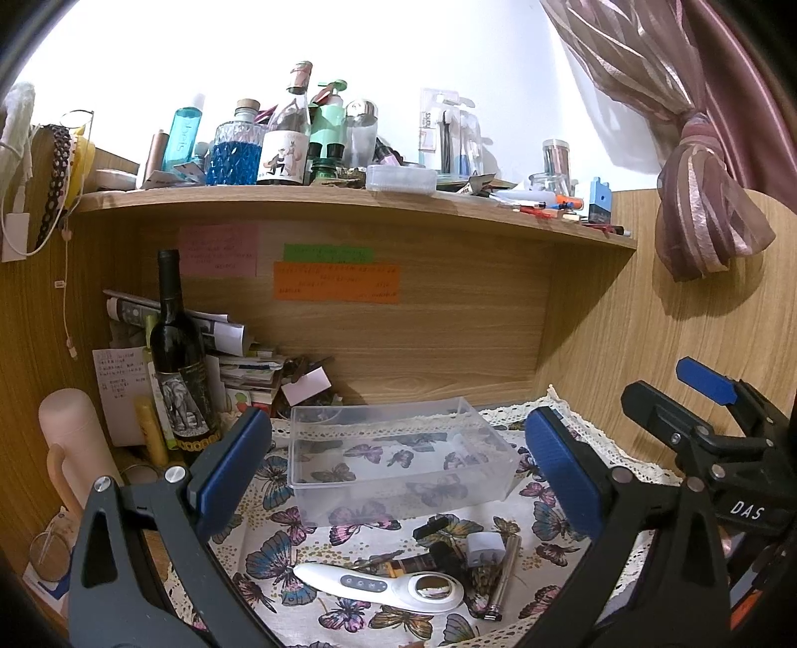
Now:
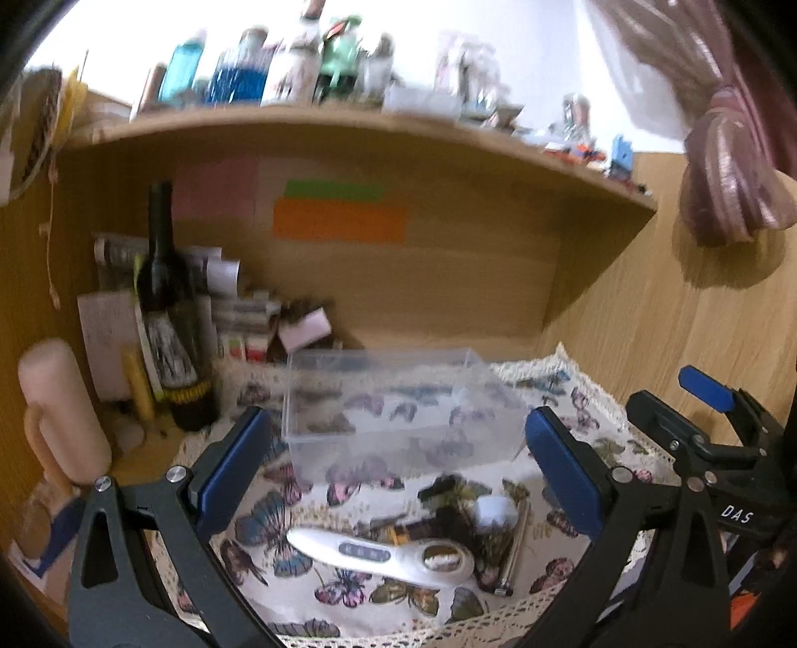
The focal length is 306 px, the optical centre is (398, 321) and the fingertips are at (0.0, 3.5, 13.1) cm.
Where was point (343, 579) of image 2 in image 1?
[344, 608]
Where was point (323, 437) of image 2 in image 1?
[325, 484]
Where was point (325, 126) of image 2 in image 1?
[316, 203]
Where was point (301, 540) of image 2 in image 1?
[306, 573]
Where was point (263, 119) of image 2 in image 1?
[259, 198]
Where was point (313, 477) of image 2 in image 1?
[317, 519]
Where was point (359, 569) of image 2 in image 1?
[359, 599]
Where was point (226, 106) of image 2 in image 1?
[225, 180]
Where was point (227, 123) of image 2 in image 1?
[226, 200]
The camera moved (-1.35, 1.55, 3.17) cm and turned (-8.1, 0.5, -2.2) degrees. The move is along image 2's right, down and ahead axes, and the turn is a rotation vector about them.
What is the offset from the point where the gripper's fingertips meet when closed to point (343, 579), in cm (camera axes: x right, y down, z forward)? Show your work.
Match in image 1: (344, 608)
Lens distortion: too large to triangulate
Estimated depth ≈ 17.7 cm
Right of the camera ≈ -4.4 cm
Down from the camera ≈ 20.7 cm
Offset = (right, down, depth) − fingertips = (-4.4, 20.7, 17.7) − (0.0, 3.5, 13.1) = (-4.4, 17.2, 4.6) cm
Would closing now pinch that exact spot? no
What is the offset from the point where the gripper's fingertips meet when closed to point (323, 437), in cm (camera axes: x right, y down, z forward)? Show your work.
Match in image 1: (325, 484)
Lens distortion: too large to triangulate
Estimated depth ≈ 24.1 cm
Right of the camera ≈ -6.4 cm
Down from the camera ≈ 9.9 cm
Offset = (right, down, depth) − fingertips = (-6.4, 9.9, 24.1) − (0.0, 3.5, 13.1) = (-6.4, 6.4, 11.0) cm
Would closing now pinch that exact spot? no
